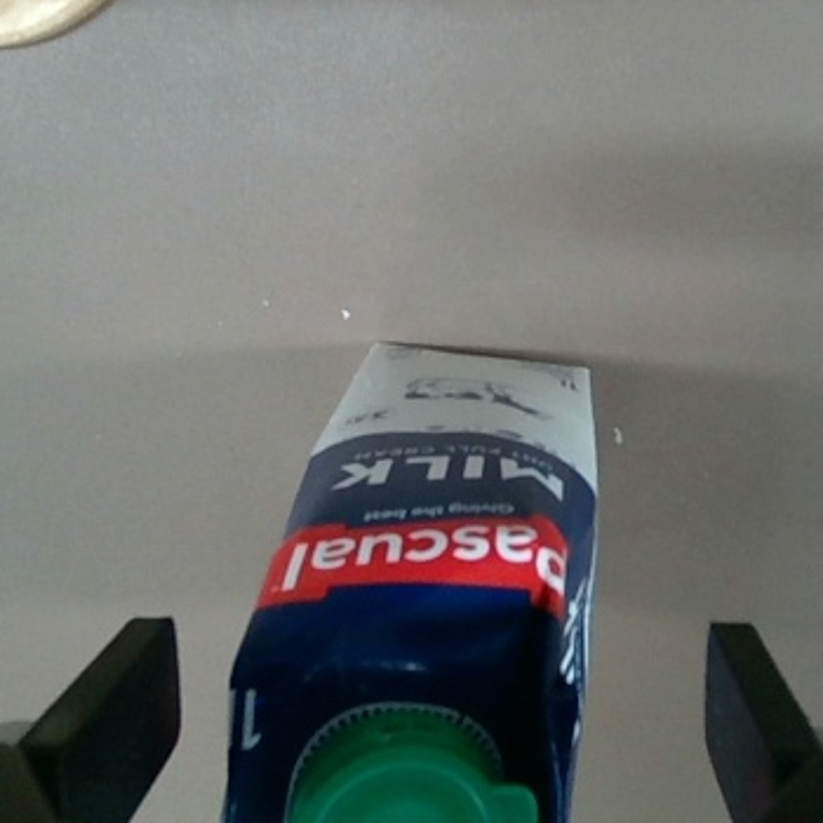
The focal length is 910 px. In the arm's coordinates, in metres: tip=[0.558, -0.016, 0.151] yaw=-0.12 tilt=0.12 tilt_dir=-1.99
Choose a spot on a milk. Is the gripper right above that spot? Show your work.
Milk: at (426, 629)
Spot straight below the gripper: (441, 676)
Offset right in the image ≈ 0.000 m
Offset up in the image ≈ 0.023 m
Image right, in the arm's axes = (cos(yaw), sin(yaw)) = (cos(-0.12), sin(-0.12)) = (0.993, -0.120)
Image up, in the arm's axes = (-sin(yaw), cos(yaw)) = (0.120, 0.993)
Move = offset right · image right + offset up · image up = 0.000 · (0.993, -0.120) + 0.023 · (0.120, 0.993) = (0.003, 0.023) m
Goal = tip + move = (0.558, -0.016) + (0.003, 0.023) = (0.561, 0.007) m
Distance to move = √(0.003² + 0.023²) = 0.023 m
Lined up (within 0.02 m)? 0.023 ≥ 0.02, so no
